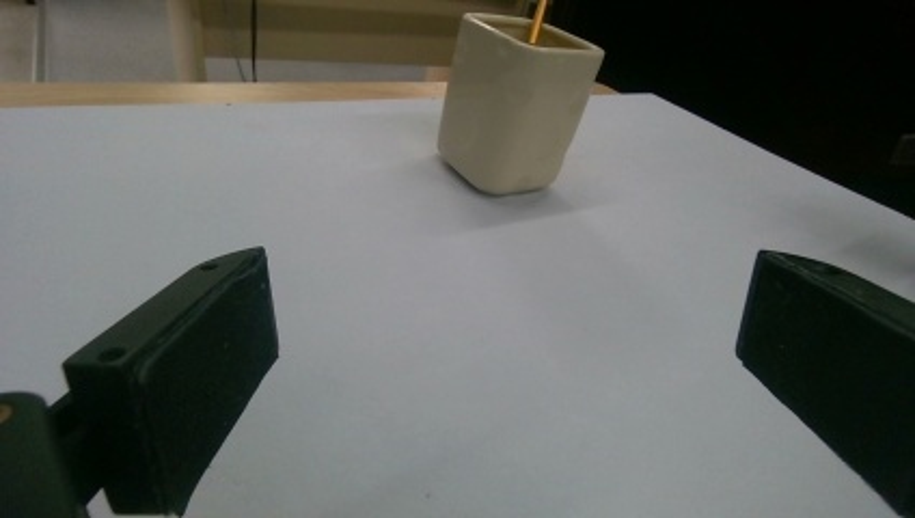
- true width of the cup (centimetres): 9.6
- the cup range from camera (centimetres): 29.9
